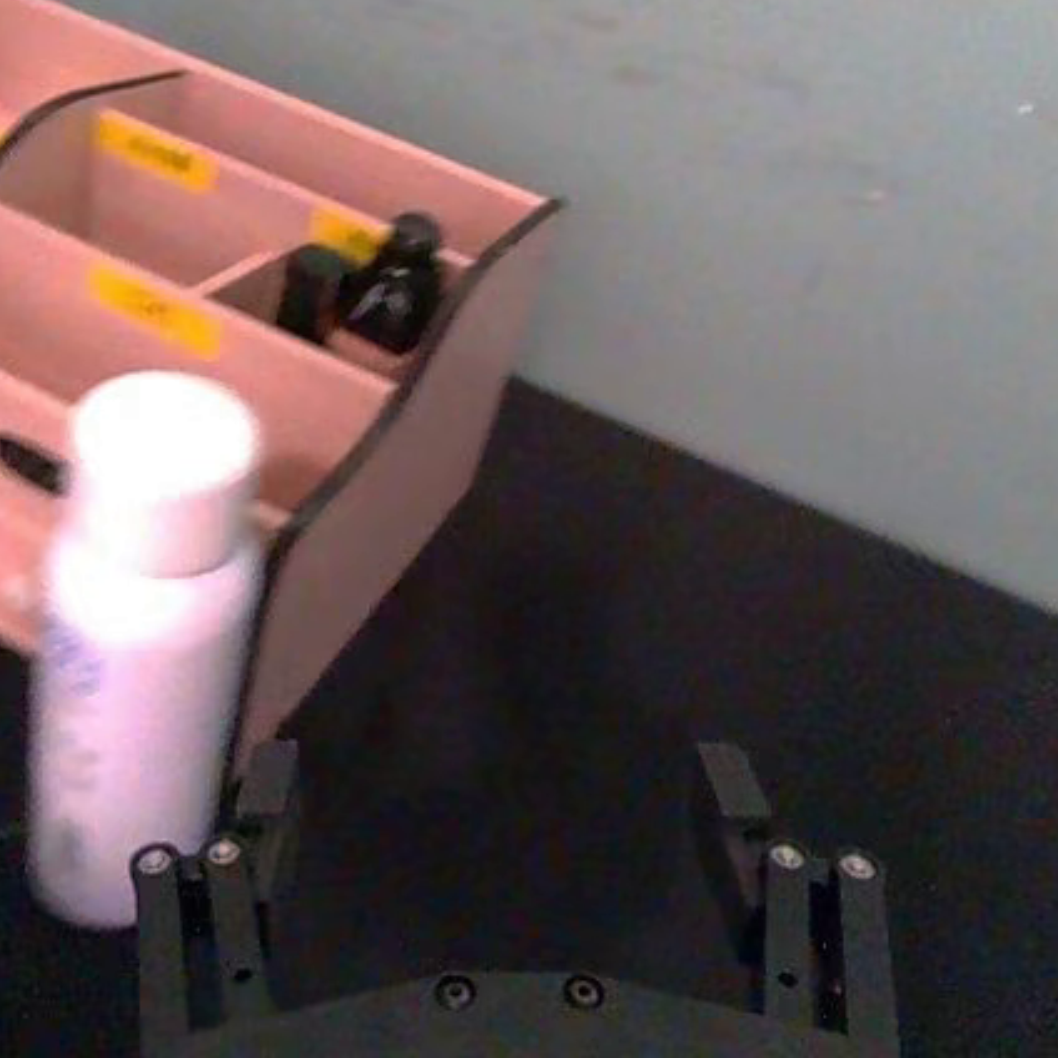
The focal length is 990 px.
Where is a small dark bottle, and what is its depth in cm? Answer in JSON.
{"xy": [390, 298], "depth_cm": 30.3}
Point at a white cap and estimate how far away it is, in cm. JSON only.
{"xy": [163, 440], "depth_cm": 18.2}
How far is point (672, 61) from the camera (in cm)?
44.4
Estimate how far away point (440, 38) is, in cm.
47.8
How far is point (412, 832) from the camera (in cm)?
29.6
